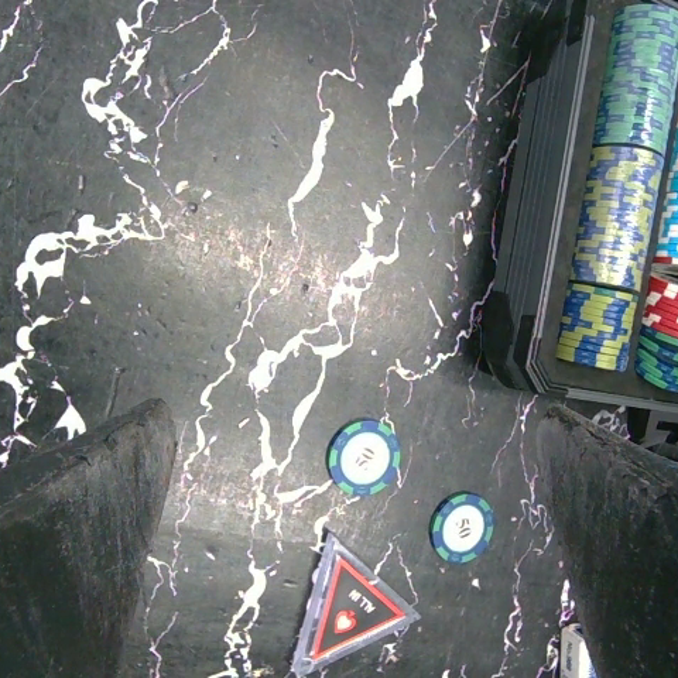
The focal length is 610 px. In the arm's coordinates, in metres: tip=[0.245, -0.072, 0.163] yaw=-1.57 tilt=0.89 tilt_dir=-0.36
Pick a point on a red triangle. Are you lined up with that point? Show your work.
Red triangle: pixel (342, 622)
Where the gripper would land if lowered vertically: (229, 364)
Gap right in the picture ≈ 0.055 m
Gap up in the picture ≈ -0.133 m
Picture right, in the arm's axes = (cos(yaw), sin(yaw)) = (cos(-1.57), sin(-1.57)) = (0.001, -1.000)
Picture up, in the arm's axes = (-sin(yaw), cos(yaw)) = (1.000, 0.001)
Move = gap right × picture right + gap up × picture up = 0.055 × (0.001, -1.000) + (-0.133) × (1.000, 0.001) = (-0.133, -0.055) m
New position = tip + move = (0.245, -0.072) + (-0.133, -0.055) = (0.112, -0.127) m
Length of the move = √((-0.133)² + (-0.055)²) = 0.144 m
Lined up (within 0.02 m)? 0.144 ≥ 0.02, so no
